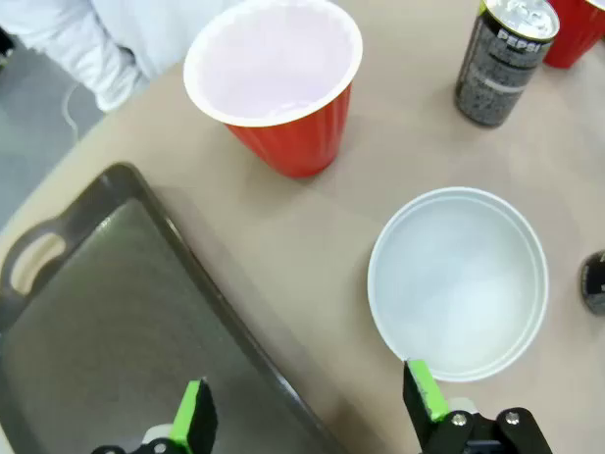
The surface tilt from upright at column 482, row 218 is 29°.
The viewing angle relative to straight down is 17°.
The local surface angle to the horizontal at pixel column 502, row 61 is 85°.
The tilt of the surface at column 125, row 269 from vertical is 89°.
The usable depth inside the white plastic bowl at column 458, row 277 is 5 cm.
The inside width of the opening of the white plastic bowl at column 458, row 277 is 11 cm.
